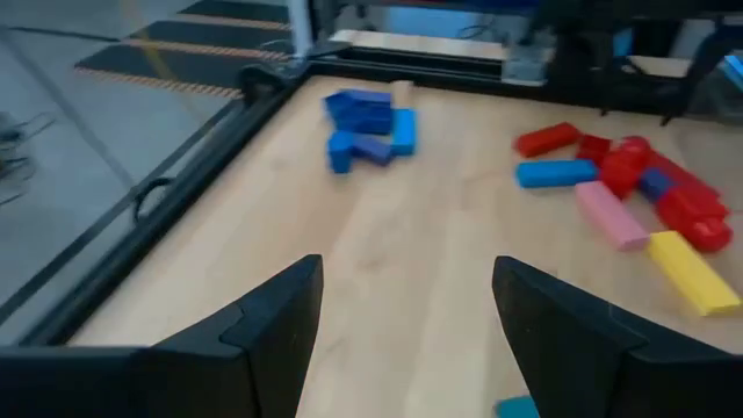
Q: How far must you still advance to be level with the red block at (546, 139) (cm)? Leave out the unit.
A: 32.1
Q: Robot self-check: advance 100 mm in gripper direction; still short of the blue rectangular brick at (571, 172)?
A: yes
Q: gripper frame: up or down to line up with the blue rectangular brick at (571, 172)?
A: down
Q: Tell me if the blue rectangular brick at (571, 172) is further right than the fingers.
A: yes
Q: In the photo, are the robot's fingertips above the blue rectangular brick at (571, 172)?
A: no
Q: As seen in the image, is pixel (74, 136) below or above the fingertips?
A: above
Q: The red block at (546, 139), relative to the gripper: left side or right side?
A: right
